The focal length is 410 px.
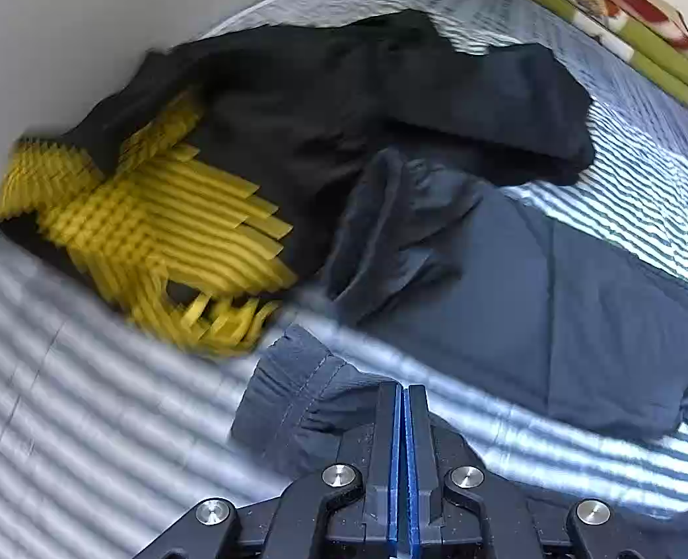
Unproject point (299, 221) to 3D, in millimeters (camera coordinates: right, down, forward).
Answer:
(-27, -35, 244)

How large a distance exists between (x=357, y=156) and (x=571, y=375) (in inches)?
9.39

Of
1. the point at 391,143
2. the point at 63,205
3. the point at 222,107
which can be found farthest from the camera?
the point at 391,143

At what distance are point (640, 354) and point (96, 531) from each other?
0.456 metres

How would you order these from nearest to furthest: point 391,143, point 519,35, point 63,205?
point 63,205 < point 391,143 < point 519,35

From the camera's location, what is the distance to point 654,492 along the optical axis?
25.1 centimetres

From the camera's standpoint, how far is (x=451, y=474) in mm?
73

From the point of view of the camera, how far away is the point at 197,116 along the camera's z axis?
0.229m

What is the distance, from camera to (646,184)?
522mm

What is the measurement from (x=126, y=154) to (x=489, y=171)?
0.323m

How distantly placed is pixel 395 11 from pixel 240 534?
731 millimetres

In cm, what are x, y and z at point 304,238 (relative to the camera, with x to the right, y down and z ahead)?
(-2.4, -2.5, 24.8)

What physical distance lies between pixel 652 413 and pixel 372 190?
0.306 m

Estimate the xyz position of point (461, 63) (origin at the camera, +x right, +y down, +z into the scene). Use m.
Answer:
(0.122, -0.239, 0.391)

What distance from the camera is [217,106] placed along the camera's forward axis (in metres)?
0.234

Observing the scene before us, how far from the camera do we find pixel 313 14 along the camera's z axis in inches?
19.94

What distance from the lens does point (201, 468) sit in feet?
0.686

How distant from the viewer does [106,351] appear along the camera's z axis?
227mm

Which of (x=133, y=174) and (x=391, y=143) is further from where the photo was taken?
(x=391, y=143)

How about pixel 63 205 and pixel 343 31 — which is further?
pixel 343 31

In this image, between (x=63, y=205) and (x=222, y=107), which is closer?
(x=63, y=205)

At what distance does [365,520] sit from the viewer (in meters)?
0.066

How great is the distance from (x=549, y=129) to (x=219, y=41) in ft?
1.185
